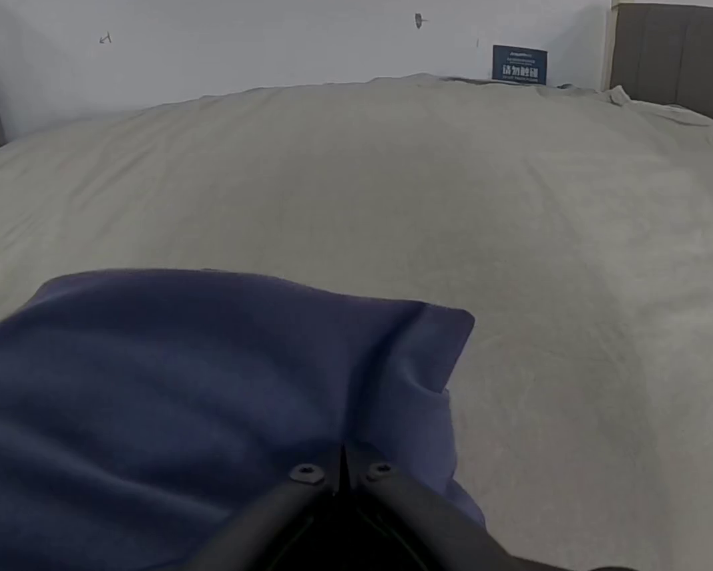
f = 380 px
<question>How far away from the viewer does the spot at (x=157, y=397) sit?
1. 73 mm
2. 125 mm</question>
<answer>2</answer>
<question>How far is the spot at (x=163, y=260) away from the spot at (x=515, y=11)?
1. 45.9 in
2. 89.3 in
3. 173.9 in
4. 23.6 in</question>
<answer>1</answer>
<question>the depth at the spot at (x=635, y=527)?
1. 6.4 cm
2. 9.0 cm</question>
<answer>2</answer>
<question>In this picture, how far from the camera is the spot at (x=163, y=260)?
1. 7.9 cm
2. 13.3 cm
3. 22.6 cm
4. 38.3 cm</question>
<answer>3</answer>
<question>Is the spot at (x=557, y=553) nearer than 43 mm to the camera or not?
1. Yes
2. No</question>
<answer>2</answer>
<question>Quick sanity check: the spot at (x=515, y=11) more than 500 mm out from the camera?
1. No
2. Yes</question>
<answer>2</answer>
